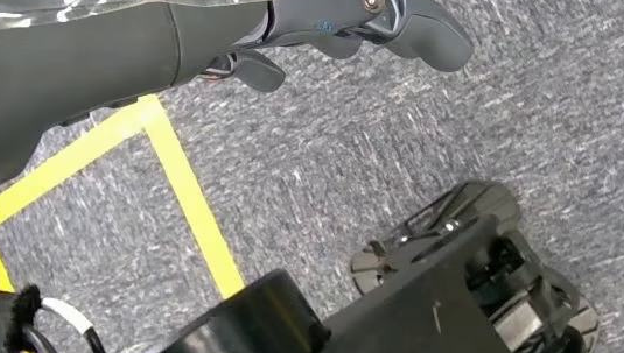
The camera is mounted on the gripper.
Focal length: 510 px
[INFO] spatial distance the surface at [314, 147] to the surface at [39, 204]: 44.9 centimeters
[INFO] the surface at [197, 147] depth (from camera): 67.1 centimeters
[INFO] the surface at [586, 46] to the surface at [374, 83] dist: 22.3 centimeters
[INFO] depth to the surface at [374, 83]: 58.0 centimeters
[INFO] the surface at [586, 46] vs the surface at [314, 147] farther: the surface at [314, 147]
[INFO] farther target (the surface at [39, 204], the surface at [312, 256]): the surface at [39, 204]
